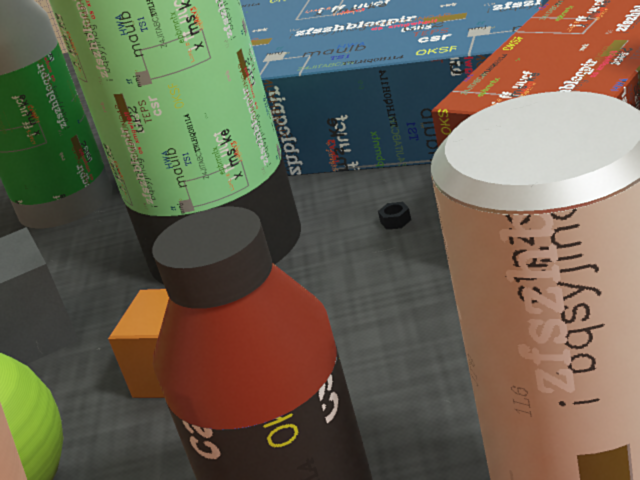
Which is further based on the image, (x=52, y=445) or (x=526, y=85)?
(x=526, y=85)

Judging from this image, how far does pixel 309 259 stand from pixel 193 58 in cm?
10.9

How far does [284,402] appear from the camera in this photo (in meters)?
0.28

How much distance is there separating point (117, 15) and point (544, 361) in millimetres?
239

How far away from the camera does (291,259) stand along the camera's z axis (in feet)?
1.57

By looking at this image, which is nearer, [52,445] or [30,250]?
[52,445]

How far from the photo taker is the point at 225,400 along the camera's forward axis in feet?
0.91

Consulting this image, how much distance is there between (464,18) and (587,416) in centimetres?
31.8

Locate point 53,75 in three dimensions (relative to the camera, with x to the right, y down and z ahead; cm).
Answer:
(-13.6, -8.4, 53.3)

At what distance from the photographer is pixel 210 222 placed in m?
0.29

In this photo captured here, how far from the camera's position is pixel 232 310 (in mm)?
276

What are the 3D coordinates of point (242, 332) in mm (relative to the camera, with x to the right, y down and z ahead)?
(-20, 24, 276)

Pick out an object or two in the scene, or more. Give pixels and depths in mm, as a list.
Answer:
- nut [394,215]: 479 mm

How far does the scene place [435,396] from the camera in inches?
14.87

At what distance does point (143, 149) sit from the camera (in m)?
0.44

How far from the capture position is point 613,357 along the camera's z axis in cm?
24.3

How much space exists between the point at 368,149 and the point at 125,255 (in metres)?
0.13
